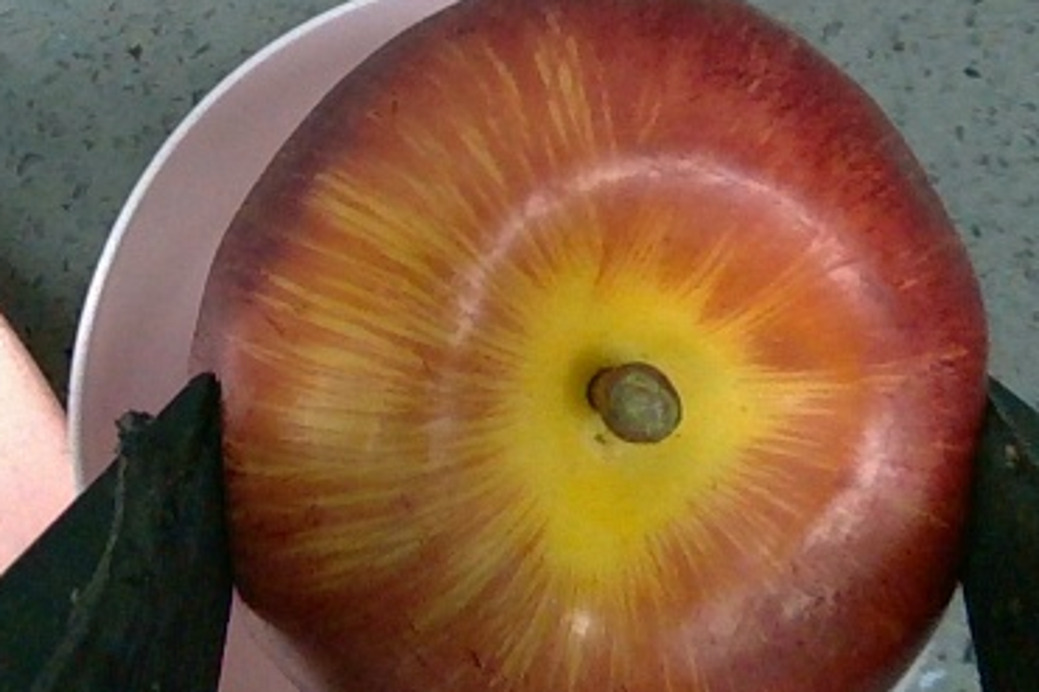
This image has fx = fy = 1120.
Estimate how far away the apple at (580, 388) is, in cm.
9.3
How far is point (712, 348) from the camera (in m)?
0.090
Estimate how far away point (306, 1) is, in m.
0.209
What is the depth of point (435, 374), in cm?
8.7
